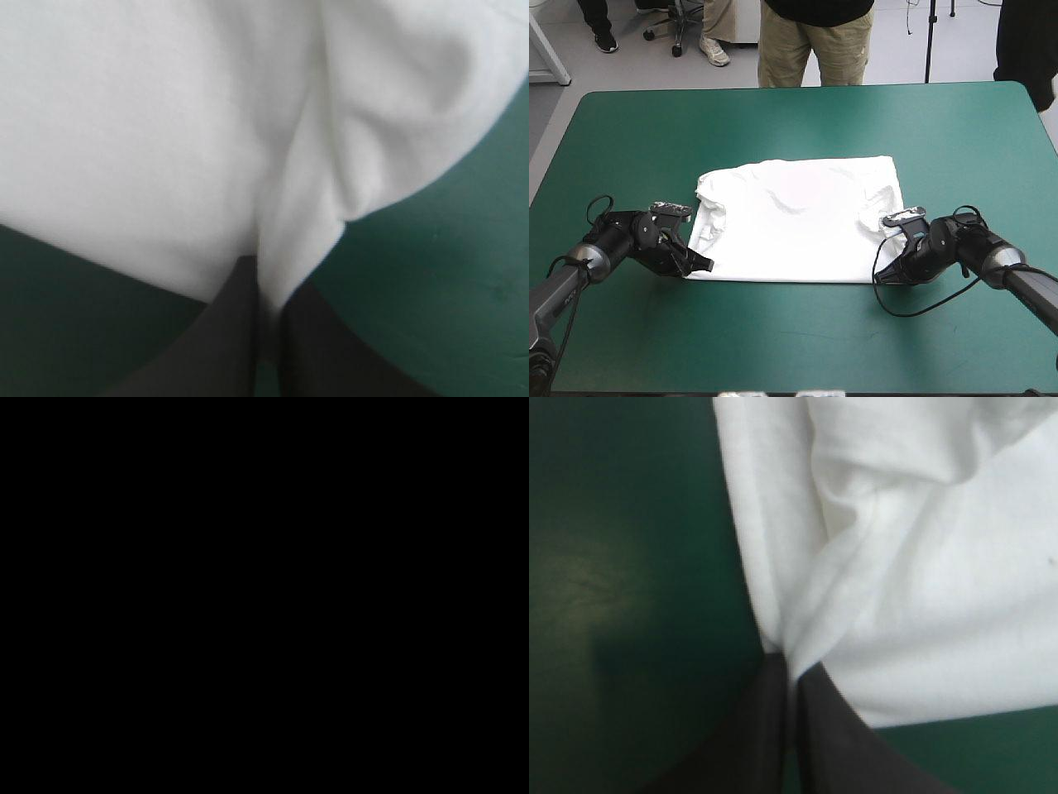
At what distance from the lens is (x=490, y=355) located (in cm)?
11.8

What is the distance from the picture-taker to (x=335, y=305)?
11.9 centimetres

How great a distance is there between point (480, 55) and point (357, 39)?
0.027 metres

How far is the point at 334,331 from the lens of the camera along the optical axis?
80mm

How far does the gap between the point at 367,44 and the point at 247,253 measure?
63 mm

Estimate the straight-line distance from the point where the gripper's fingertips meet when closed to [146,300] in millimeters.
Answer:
37

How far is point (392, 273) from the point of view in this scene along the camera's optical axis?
0.116 m

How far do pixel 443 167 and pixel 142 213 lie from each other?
0.082 m

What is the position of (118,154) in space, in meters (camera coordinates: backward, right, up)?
(-0.113, -0.040, 0.007)

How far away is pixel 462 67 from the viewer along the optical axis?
0.306ft

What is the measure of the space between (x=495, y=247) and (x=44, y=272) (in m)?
0.130

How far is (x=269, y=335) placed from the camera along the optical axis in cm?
11.0

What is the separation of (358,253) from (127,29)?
0.285 feet

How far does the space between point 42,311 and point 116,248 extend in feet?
0.112

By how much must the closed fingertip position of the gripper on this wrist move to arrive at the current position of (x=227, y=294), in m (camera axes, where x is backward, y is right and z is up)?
(0.028, -0.010, 0.006)

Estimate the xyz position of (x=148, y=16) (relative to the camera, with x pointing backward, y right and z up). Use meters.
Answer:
(-0.106, -0.029, 0.042)

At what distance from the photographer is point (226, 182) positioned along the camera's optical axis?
112mm

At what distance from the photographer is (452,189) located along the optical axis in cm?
11.0

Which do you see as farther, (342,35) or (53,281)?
(53,281)

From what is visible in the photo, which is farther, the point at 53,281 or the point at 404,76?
the point at 53,281

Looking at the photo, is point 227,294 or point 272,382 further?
point 272,382

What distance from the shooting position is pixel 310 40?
0.102m

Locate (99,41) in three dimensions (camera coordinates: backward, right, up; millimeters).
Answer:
(-108, -43, 36)

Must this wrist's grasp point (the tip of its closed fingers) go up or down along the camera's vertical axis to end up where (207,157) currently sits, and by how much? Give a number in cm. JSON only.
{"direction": "up", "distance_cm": 3.8}

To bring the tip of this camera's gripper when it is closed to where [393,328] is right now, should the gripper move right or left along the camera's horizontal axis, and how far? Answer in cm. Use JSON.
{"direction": "right", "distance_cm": 3.6}
